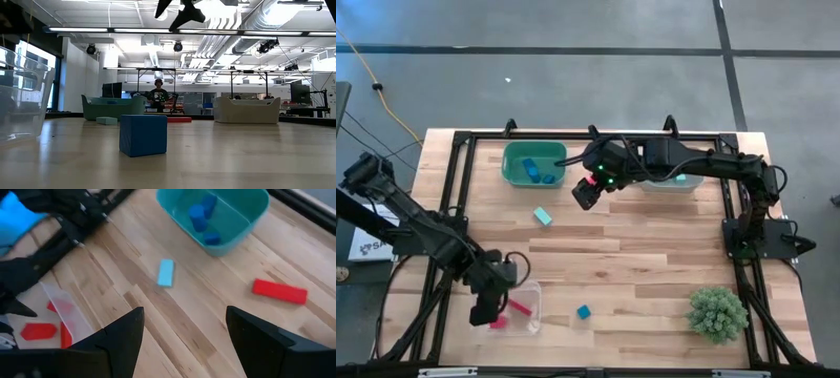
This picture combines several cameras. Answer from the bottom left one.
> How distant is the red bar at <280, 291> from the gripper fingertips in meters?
From the end effector fingertips to the red bar at <280, 291> it is 0.287m.
